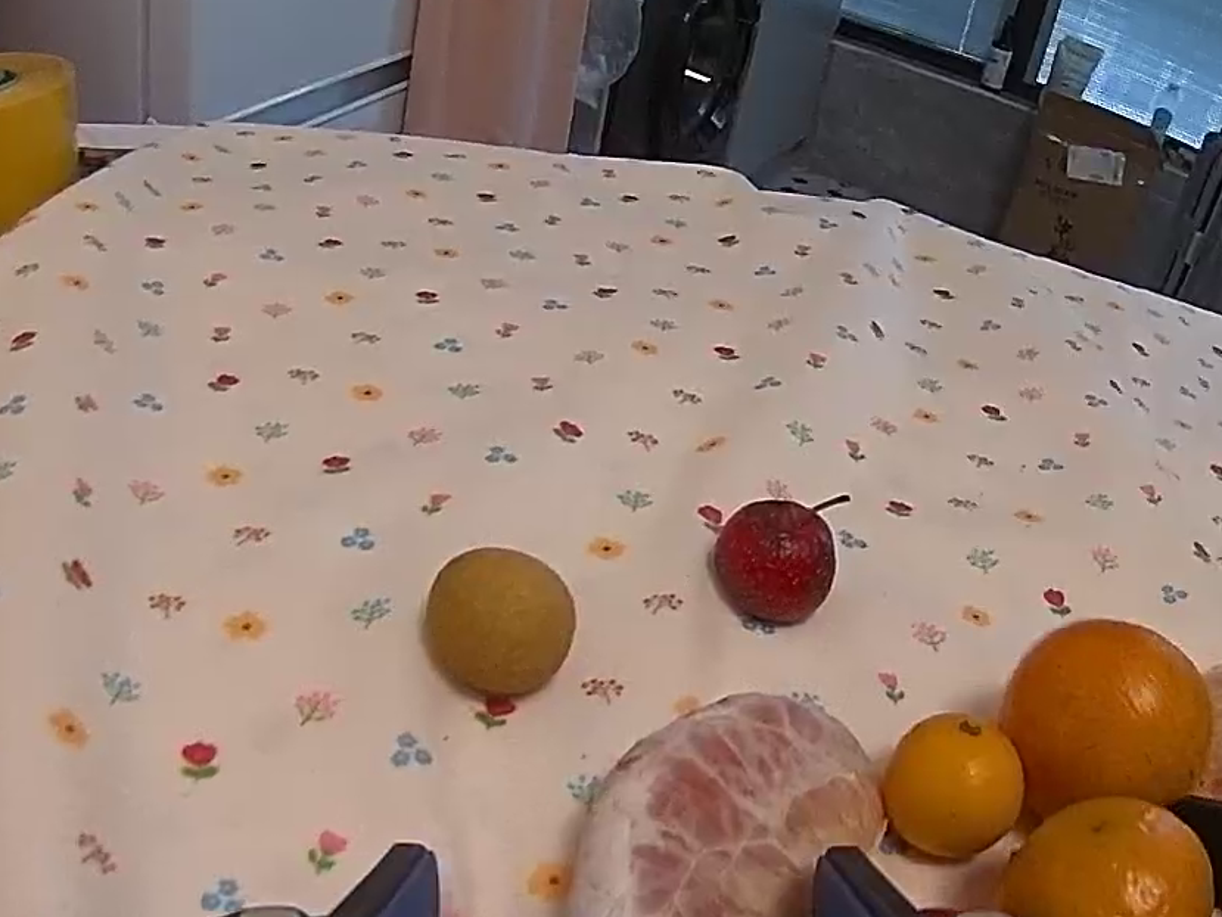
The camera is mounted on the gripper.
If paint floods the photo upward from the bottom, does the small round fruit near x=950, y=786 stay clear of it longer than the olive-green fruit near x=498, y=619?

no

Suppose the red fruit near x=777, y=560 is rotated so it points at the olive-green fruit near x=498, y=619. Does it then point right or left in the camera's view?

left

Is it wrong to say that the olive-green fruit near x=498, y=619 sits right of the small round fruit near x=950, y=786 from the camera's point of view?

yes

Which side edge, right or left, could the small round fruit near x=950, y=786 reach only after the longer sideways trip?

left

